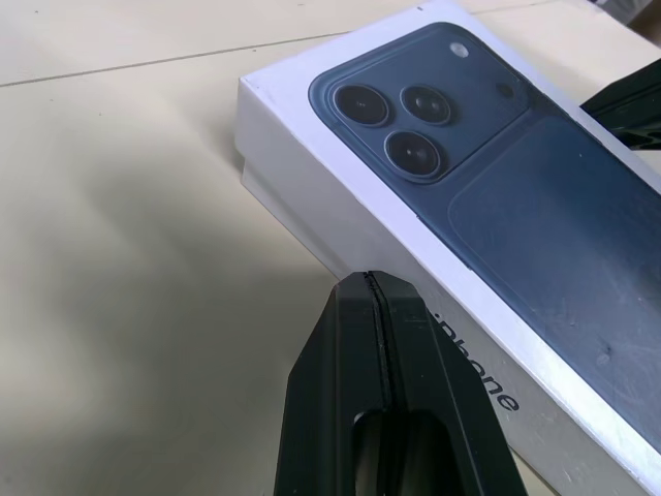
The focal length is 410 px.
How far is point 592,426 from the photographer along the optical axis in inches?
3.45

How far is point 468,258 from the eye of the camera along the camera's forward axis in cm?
9.4

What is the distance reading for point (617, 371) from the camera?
9.3 centimetres

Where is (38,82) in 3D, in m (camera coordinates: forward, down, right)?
(0.154, -0.064, -0.112)

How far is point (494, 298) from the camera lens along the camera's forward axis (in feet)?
0.301

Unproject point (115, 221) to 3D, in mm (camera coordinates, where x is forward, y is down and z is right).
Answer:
(126, -9, -67)

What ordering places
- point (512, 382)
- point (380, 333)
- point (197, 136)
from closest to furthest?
point (380, 333), point (512, 382), point (197, 136)

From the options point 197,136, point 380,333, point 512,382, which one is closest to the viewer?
point 380,333

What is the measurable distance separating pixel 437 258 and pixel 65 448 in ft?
0.306

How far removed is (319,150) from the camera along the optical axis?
98 millimetres

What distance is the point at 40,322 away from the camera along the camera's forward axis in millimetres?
103

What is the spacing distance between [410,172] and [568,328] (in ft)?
0.172

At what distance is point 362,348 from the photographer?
0.065m

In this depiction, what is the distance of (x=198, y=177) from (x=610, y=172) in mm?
138

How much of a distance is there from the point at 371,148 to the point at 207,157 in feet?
0.243

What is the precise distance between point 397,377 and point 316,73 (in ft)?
0.273

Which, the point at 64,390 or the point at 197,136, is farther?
the point at 197,136

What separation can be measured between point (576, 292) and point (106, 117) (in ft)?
0.542

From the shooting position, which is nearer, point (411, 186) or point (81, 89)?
point (411, 186)

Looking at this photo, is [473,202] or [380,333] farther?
[473,202]

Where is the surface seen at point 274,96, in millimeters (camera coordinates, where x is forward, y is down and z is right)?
(102, -39, -14)

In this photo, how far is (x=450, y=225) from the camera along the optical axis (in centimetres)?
9.7

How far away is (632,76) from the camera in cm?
12.9
